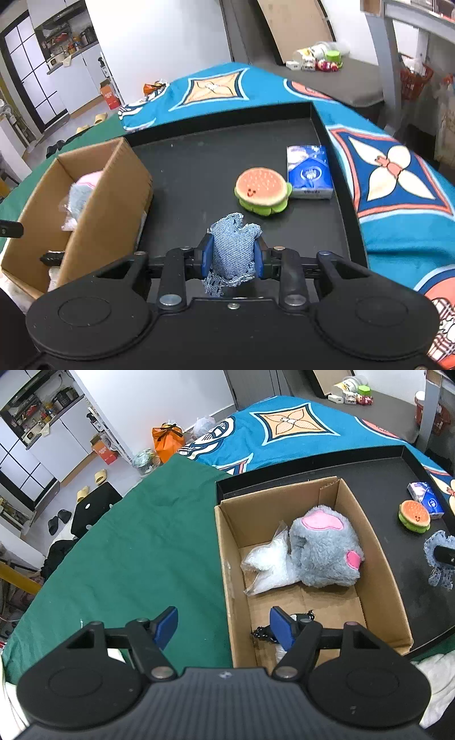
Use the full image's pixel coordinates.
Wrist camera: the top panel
Which is the more faraway one, the plush burger near (x=262, y=191) or the black tray near (x=198, y=171)? Answer in a sentence. Out of the plush burger near (x=262, y=191) and the black tray near (x=198, y=171), the one further from the camera is the black tray.
From this vantage point, how far off is the blue tissue pack near (x=308, y=171)? Roughly is fine. Answer in a sentence. The estimated depth of the blue tissue pack near (x=308, y=171) from the camera is 23 centimeters.
How much is the width of the plush burger near (x=262, y=191)? Roughly is fine. Answer in a sentence. To fit around the plush burger near (x=262, y=191), the fingers should spread 6 centimeters.
